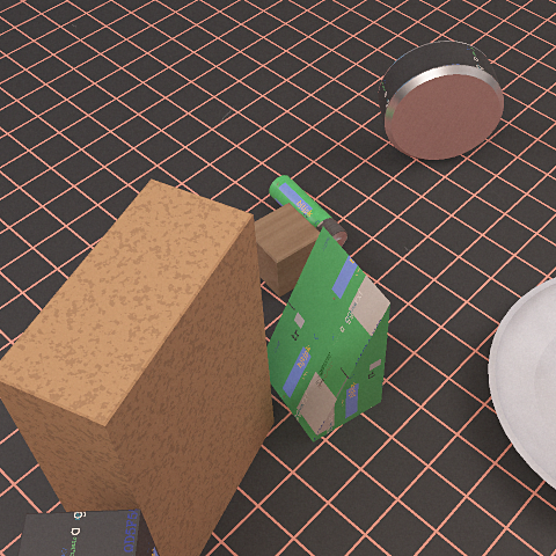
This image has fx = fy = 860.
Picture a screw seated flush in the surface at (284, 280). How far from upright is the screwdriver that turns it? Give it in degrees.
90

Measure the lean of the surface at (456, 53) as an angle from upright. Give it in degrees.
80

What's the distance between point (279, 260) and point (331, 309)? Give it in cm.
7.5

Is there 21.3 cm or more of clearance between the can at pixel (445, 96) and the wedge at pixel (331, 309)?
no

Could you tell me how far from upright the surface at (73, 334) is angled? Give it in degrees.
90

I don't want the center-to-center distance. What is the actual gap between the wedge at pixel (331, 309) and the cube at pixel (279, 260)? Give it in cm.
3.7

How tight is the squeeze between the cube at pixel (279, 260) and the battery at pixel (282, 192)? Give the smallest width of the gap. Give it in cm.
0.9

